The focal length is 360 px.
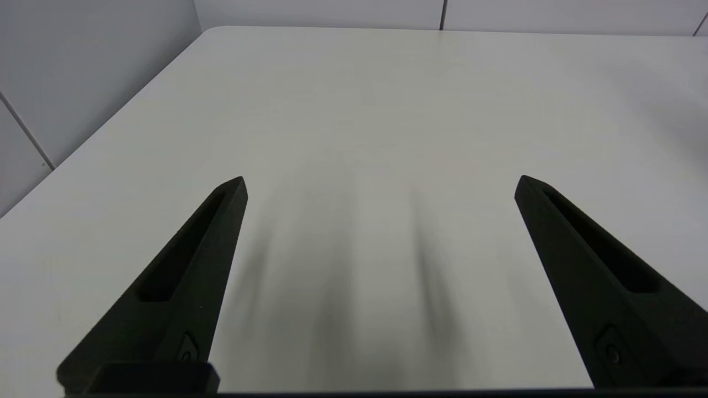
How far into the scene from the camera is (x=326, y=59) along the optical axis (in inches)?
18.46

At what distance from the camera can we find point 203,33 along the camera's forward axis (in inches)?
22.03

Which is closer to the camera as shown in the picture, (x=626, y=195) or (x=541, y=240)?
(x=541, y=240)

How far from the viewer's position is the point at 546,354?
7.07 inches

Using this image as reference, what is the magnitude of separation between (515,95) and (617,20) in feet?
1.029

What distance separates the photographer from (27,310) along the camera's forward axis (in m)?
0.195

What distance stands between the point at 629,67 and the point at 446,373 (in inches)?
19.70

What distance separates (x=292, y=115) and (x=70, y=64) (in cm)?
20.6

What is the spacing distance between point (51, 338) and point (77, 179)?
0.501 feet

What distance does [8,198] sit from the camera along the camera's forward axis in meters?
0.261

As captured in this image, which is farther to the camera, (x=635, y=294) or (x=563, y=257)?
(x=563, y=257)

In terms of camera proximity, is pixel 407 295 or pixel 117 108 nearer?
pixel 407 295

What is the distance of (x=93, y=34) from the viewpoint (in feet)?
1.172

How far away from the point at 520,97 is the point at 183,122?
36.1 cm

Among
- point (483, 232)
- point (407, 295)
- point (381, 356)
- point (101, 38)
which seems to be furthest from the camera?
point (101, 38)

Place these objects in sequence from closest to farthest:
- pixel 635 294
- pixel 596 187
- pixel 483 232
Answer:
pixel 635 294 → pixel 483 232 → pixel 596 187

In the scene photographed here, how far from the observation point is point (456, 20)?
0.560 meters

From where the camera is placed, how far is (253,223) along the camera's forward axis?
0.824 feet

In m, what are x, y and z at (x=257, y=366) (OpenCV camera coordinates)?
(-0.050, 0.080, 0.175)

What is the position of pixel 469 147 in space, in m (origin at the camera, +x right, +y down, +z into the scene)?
(0.099, -0.051, 0.323)

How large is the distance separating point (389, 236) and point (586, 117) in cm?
27.0

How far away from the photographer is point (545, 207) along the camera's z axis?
11.8 centimetres

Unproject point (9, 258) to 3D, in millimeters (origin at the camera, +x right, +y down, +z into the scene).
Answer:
(-220, 35, 222)
